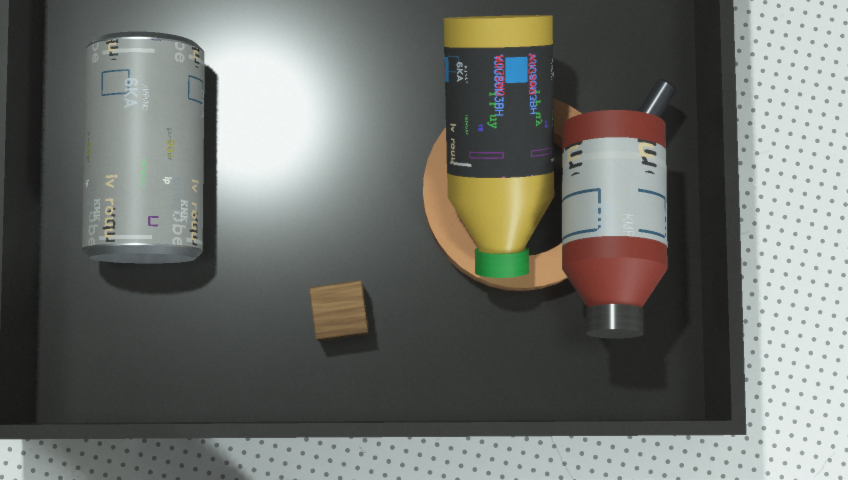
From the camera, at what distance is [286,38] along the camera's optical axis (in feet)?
2.82

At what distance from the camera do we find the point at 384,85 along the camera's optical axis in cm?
85.7

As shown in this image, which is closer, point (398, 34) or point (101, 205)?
point (101, 205)

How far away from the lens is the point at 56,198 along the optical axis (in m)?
0.85

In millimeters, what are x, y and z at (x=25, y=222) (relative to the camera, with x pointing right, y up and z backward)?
(-224, 10, -819)

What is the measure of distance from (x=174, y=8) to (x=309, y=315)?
0.653 ft

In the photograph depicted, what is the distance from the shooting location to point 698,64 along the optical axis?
85.0 cm

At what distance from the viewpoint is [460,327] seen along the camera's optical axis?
0.84 meters

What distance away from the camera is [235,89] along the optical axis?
2.811 ft

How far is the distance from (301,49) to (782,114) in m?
0.29

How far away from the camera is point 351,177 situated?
2.793 feet

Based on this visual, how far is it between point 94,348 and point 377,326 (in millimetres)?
164

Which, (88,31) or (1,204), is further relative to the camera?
(88,31)

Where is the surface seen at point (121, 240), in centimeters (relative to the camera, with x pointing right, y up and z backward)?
(-16.2, 0.0, -78.1)

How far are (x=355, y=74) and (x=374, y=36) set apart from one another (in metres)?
0.03

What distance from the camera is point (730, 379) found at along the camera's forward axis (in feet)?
2.52

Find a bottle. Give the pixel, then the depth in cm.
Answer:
(614, 216), 74.9 cm
